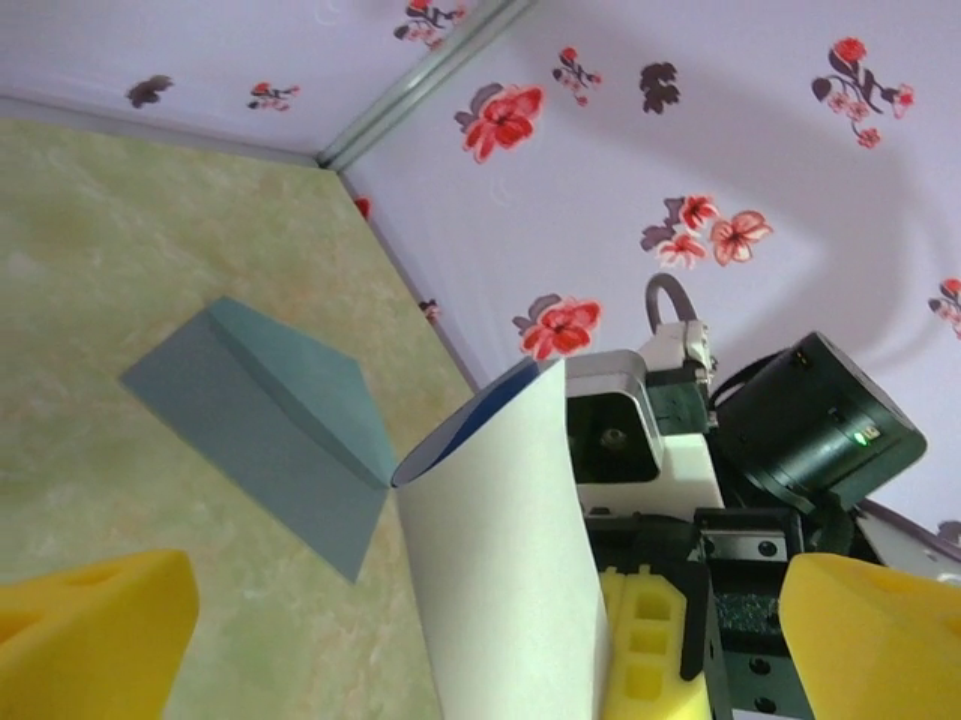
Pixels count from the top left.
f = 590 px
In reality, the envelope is 133mm wide.
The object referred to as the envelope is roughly 219mm long.
